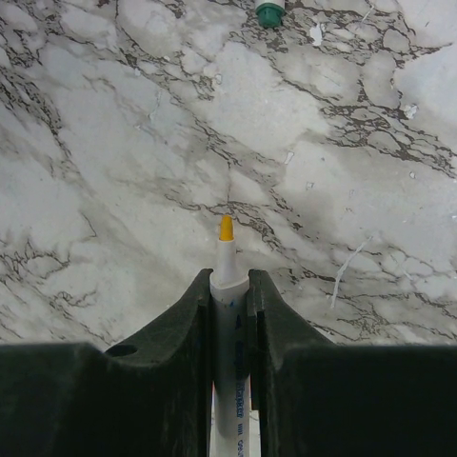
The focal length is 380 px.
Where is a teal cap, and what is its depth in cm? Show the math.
Location: (267, 21)
Opposite edges: (257, 15), (282, 15)
Apparent span = 282 - 257 = 25 px
Actual span ~ 1.1 cm
Depth = focal length * actual span / apparent span = 380 * 1.1 / 25 = 16.7 cm
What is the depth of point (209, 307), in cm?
11.1
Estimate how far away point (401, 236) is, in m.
0.184
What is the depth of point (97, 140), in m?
0.205
